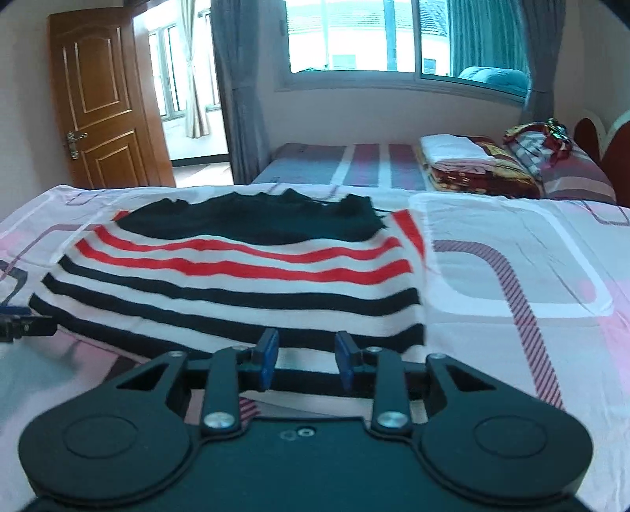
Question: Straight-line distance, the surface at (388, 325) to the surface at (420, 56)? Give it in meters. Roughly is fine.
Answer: approx. 1.82 m

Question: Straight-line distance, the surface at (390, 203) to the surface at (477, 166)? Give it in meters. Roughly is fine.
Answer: approx. 0.90 m

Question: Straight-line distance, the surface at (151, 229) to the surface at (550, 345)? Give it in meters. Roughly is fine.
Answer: approx. 0.46 m

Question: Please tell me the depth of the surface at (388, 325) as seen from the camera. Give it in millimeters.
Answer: approx. 201 mm

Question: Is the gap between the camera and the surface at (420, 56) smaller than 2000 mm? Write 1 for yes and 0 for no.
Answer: 1

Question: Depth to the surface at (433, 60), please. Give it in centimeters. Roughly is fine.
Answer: approx. 205 cm

